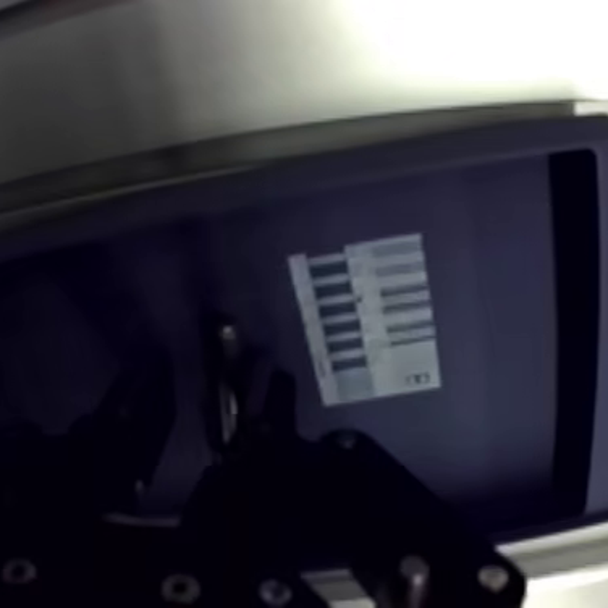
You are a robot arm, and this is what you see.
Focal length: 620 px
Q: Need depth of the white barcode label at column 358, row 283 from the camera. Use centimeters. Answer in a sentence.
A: Along the camera's viewing axis, the white barcode label at column 358, row 283 is 16.8 cm out.
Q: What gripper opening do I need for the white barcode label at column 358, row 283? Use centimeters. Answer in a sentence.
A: A grasp on the white barcode label at column 358, row 283 requires a jaw opening of about 3.6 cm.
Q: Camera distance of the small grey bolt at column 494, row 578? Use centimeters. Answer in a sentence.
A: The small grey bolt at column 494, row 578 appears at a camera distance of 8.9 cm.
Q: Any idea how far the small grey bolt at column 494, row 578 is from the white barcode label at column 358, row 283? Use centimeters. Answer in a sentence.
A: In the real scene, the small grey bolt at column 494, row 578 and the white barcode label at column 358, row 283 are separated by 9.5 cm, point to point.
